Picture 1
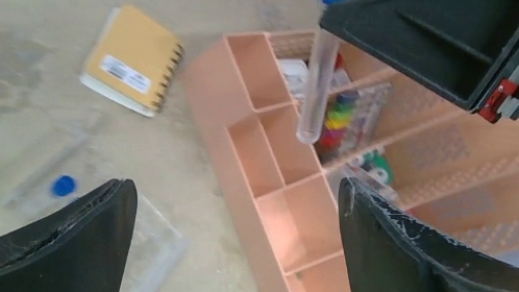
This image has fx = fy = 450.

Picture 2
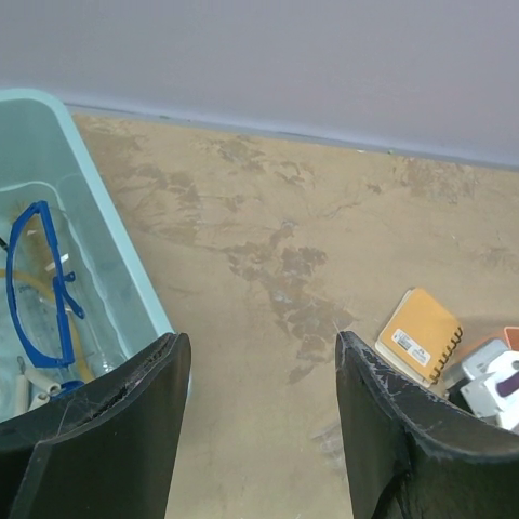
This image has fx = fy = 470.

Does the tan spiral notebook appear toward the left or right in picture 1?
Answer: Left.
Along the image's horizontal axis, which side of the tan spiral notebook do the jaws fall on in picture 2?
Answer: Left.
